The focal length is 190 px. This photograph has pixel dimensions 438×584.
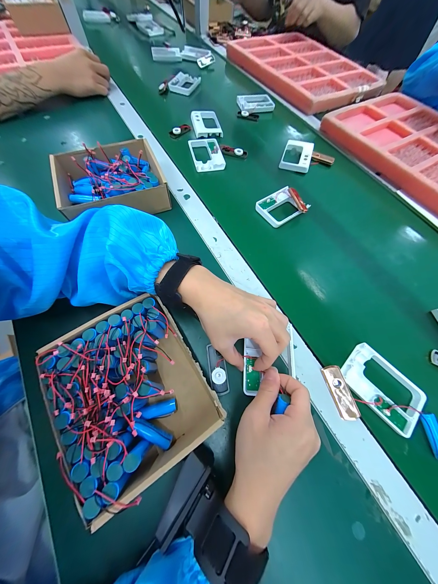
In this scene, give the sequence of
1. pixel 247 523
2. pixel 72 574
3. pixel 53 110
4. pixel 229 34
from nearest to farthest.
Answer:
pixel 247 523 < pixel 72 574 < pixel 53 110 < pixel 229 34

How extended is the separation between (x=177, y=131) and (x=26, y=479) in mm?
695

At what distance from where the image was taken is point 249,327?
192mm

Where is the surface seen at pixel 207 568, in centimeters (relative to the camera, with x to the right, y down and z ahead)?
(-0.8, 19.9, 13.4)

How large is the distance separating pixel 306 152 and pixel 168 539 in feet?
2.158

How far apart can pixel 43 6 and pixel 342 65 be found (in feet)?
3.067

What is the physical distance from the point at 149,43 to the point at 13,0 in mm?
389

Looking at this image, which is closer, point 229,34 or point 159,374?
point 159,374

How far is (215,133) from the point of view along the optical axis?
1.513 feet

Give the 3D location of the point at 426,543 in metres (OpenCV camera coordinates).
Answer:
(0.216, 0.261, 0.193)

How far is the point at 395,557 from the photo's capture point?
18.9cm

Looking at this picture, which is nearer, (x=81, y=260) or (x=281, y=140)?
(x=81, y=260)

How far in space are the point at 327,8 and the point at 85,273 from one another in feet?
3.841

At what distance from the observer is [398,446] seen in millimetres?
232

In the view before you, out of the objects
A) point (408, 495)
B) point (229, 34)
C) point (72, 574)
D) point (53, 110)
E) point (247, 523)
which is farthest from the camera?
point (229, 34)

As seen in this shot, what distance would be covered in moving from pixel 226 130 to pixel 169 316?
0.634 m

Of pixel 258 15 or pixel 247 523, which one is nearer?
pixel 247 523

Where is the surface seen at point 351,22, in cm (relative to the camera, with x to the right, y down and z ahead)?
(51.9, -105.5, 72.9)

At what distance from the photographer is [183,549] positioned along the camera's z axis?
0.163 m

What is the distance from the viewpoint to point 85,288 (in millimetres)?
205

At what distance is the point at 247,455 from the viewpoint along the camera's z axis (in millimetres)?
169

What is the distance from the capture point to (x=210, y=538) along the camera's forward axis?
144mm

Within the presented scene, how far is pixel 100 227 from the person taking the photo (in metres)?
0.201
